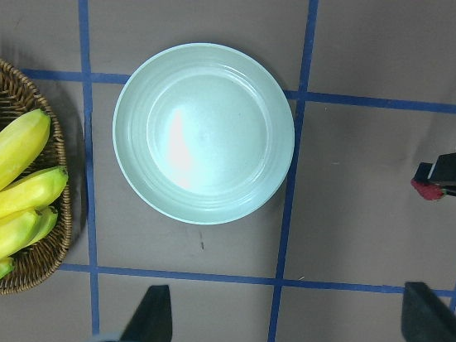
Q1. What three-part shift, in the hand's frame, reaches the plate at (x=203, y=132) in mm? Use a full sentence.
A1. The displacement from the fingertips to the plate in the end-effector frame is 81 millimetres left, 53 millimetres up and 297 millimetres forward.

